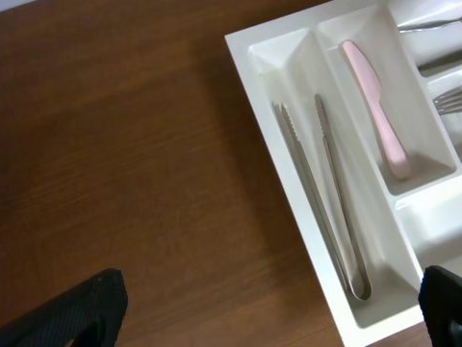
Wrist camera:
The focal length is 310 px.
[INFO] fingertip distance (the pink knife located at x=361, y=66): 33.6 cm.
